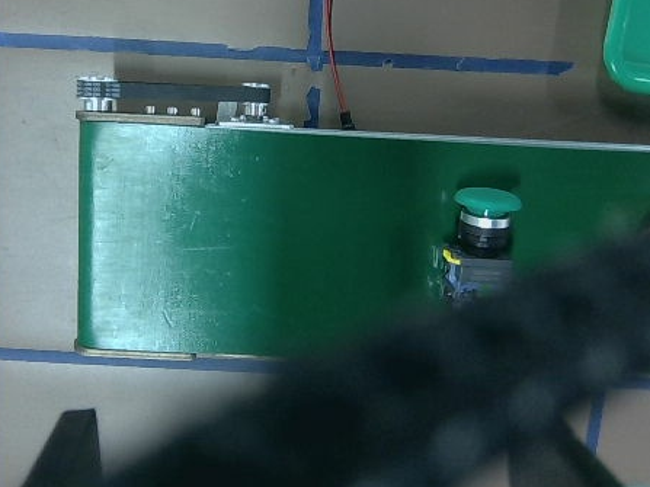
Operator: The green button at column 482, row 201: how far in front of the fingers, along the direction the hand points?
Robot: In the gripper's forward direction, the gap from the tips to the green button at column 482, row 201 measures 9.9 inches.
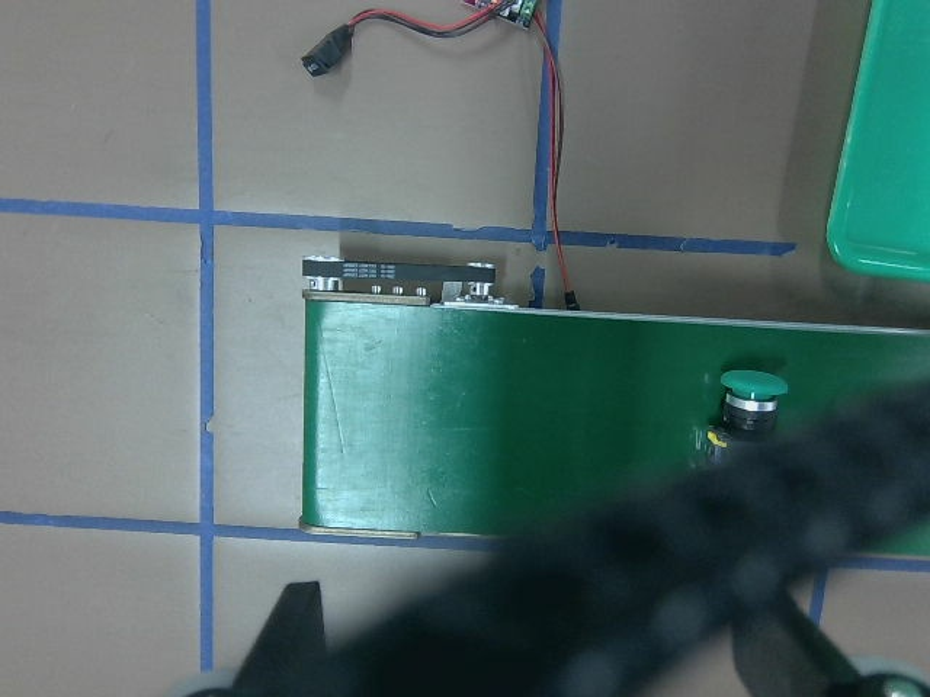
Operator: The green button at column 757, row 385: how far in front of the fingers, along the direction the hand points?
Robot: In the gripper's forward direction, the gap from the tips to the green button at column 757, row 385 measures 10.0 inches.
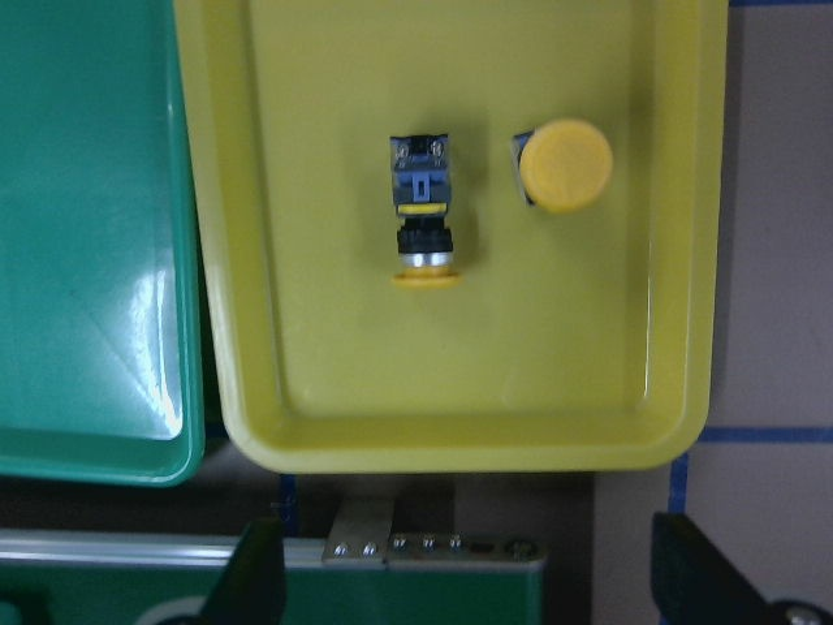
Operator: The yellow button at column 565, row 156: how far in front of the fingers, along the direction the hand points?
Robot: In the gripper's forward direction, the gap from the tips to the yellow button at column 565, row 156 measures 4.3 inches.
